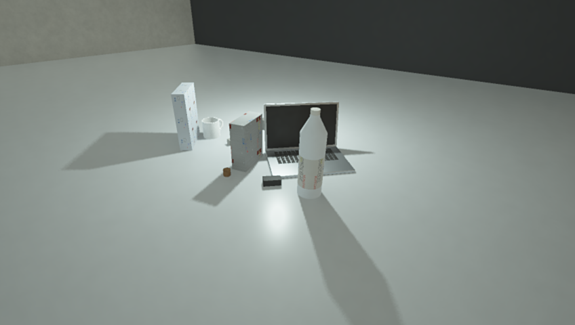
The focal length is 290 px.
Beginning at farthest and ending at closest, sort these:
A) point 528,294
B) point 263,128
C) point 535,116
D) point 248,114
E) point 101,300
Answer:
point 535,116
point 263,128
point 248,114
point 528,294
point 101,300

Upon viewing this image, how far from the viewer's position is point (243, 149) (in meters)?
1.102

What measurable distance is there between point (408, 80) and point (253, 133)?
6.769 feet

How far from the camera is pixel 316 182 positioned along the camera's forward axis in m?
0.976

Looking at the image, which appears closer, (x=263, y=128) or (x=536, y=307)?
(x=536, y=307)

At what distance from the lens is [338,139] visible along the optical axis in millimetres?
1460

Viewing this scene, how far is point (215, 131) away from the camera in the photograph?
1403 mm

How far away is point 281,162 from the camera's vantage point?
1207mm

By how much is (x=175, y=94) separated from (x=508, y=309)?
1.249 metres

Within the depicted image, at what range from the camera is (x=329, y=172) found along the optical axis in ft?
3.766

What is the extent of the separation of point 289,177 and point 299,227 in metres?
0.284

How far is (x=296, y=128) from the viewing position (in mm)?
1290

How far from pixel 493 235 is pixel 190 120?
1.195 metres

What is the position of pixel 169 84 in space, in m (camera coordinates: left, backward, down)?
(0.936, -2.281, -0.614)

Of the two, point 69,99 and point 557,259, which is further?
point 69,99

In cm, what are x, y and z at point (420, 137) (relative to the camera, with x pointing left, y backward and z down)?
(-69.6, -150.7, -12.9)

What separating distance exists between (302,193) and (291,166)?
195 millimetres

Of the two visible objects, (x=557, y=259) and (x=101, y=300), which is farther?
(x=557, y=259)

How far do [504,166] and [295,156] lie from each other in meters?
0.911

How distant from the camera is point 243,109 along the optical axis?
71.63 inches

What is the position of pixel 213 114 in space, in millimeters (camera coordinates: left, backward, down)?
(445, -1727, -290)

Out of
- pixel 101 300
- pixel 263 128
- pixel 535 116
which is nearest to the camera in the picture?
pixel 101 300

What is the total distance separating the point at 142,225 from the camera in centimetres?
86.2
